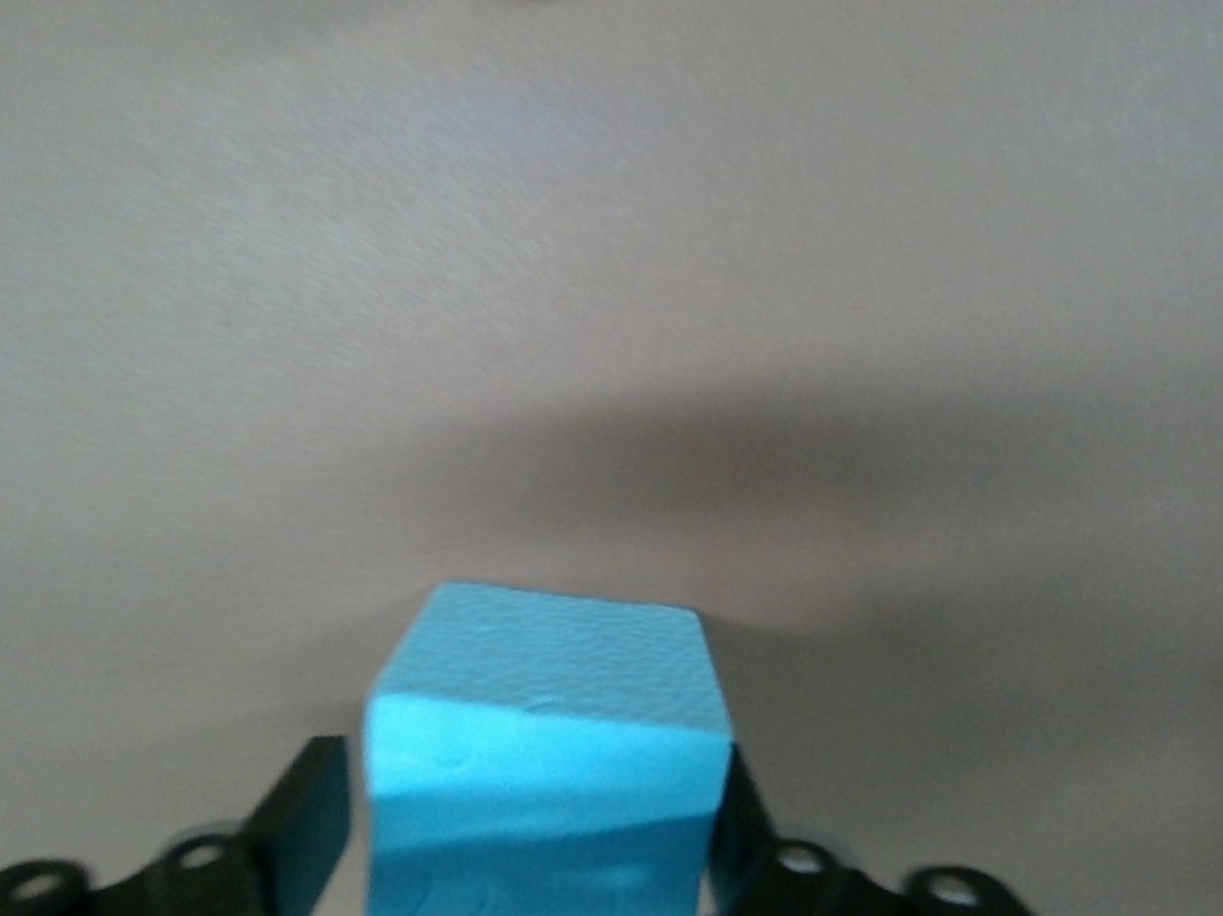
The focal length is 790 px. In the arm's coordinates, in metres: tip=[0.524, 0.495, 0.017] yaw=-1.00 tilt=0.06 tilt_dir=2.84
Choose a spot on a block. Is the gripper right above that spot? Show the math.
Block: at (546, 733)
Going straight down, the gripper lands at: (529, 773)
Error right in the picture ~ 0.007 m
Error up in the picture ~ 0.024 m
Picture right, in the arm's axes = (cos(yaw), sin(yaw)) = (cos(-1.00), sin(-1.00)) = (0.540, -0.841)
Picture up, in the arm's axes = (-sin(yaw), cos(yaw)) = (0.841, 0.540)
Move = error right * picture right + error up * picture up = 0.007 * (0.540, -0.841) + 0.024 * (0.841, 0.540) = (0.024, 0.007) m
Target = tip + move = (0.524, 0.495) + (0.024, 0.007) = (0.548, 0.502) m
Length of the move = sqrt(0.024**2 + 0.007**2) = 0.025 m
Lined up (within 0.02 m)? 0.025 >= 0.02, so no
